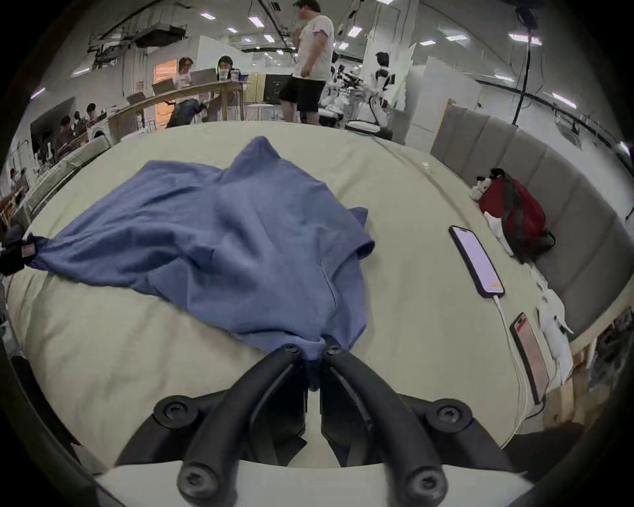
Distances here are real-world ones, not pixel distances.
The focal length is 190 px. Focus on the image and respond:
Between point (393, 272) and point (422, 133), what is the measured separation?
312.2 cm

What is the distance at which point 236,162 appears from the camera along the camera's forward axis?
11.41 inches

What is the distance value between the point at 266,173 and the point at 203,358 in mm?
297

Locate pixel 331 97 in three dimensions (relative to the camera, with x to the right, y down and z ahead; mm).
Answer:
(263, -2955, 2742)

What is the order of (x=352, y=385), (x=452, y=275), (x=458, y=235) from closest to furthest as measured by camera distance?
1. (x=352, y=385)
2. (x=452, y=275)
3. (x=458, y=235)

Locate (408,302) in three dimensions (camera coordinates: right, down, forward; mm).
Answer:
(101, 53, 187)

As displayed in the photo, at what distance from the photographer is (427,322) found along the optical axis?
172mm

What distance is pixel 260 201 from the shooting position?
230mm

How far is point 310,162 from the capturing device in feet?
1.300

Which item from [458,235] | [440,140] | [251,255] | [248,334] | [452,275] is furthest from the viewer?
[440,140]

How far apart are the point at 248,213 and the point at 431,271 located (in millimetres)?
242

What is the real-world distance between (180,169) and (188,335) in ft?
1.106

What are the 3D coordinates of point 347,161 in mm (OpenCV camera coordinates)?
(78, -239, 446)

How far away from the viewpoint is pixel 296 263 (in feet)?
0.503

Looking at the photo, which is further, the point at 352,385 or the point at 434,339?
the point at 434,339

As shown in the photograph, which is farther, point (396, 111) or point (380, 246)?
point (396, 111)

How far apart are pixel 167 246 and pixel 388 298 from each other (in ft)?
0.768

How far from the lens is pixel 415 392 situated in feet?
0.397

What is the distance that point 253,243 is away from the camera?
158 mm

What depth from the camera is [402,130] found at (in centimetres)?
243.8

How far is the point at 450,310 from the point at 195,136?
0.868 meters

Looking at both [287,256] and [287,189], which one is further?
[287,189]

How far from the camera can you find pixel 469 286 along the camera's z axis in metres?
0.219
